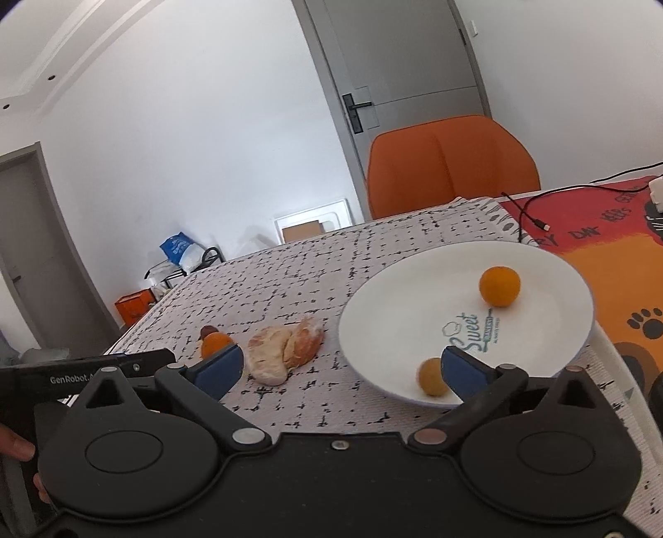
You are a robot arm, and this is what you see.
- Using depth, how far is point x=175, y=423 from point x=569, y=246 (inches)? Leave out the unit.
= 16.2
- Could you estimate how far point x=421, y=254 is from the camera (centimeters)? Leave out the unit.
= 31.4
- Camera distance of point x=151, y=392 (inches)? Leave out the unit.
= 2.9
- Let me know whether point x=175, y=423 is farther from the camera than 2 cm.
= Yep
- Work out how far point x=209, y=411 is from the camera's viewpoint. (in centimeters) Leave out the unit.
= 6.3
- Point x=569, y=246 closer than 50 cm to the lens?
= Yep
